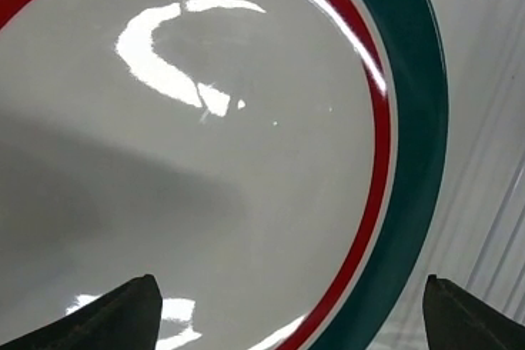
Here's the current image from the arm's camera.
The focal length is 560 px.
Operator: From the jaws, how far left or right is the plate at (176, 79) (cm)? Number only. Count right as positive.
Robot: -3.2
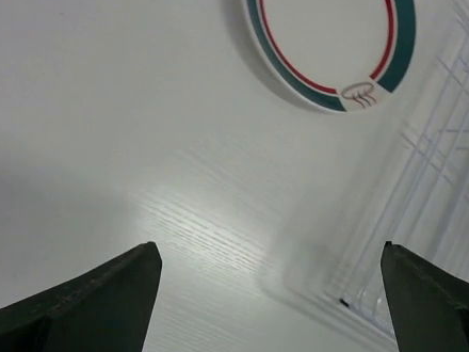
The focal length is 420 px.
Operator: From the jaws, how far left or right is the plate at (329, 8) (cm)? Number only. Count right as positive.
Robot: 5.0
